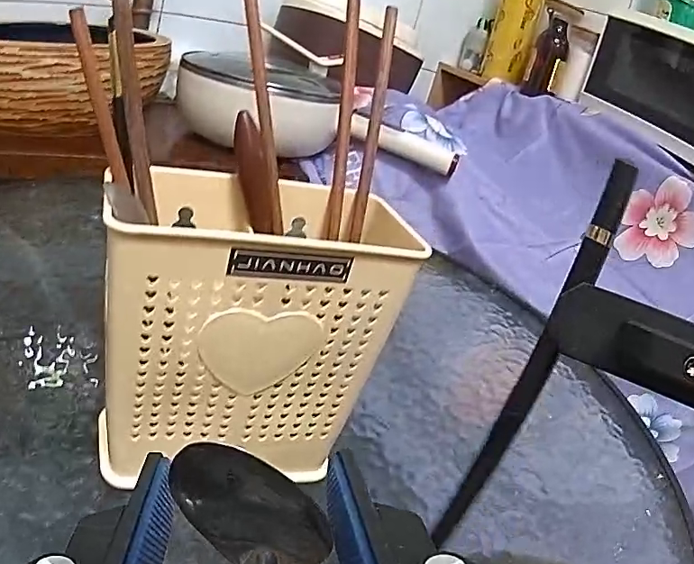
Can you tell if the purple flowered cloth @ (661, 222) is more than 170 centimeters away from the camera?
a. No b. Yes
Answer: a.
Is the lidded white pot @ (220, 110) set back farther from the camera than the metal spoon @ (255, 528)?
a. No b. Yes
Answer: b.
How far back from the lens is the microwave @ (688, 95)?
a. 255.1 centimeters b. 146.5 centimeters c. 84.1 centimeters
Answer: c.
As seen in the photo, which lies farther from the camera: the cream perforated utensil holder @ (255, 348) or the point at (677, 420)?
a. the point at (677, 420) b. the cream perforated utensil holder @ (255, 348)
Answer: a.
